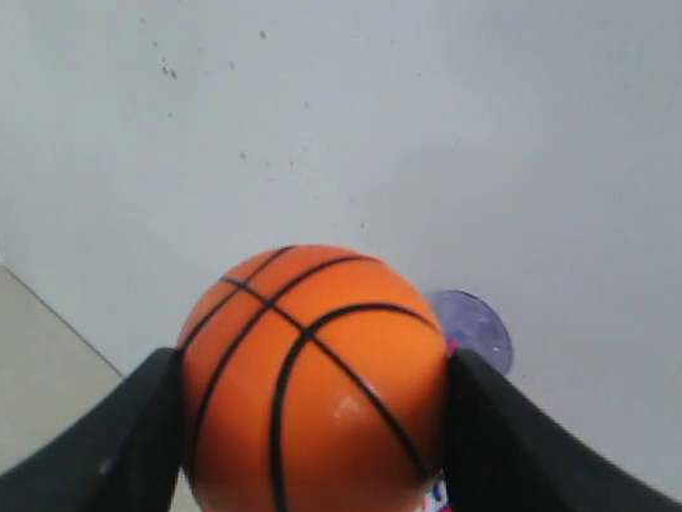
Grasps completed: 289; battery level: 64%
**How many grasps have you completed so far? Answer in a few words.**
289 grasps

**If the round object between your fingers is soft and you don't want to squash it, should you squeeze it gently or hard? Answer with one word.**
Gently

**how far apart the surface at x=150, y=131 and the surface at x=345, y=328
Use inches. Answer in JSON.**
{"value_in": 13}

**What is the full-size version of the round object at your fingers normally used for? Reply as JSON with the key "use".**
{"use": "playing basketball"}

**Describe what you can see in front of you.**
An orange ball with black curved lines sits between two dark gripper fingers, in front of a pale surface with small dark specks. Behind it, a round purple item and some bits of pink are partly hidden. A beige area shows at the left edge.

